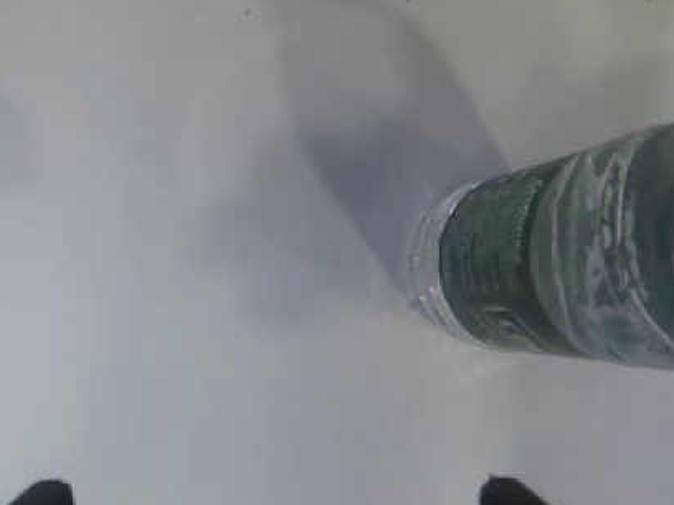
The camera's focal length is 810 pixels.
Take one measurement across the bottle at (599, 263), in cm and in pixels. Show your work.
Physical span: about 5.1 cm
Edges: (599, 146), (599, 358)
Apparent span = 358 - 146 = 212 px
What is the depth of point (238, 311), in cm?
26.6
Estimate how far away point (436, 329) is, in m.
0.281
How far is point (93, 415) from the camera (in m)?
0.257
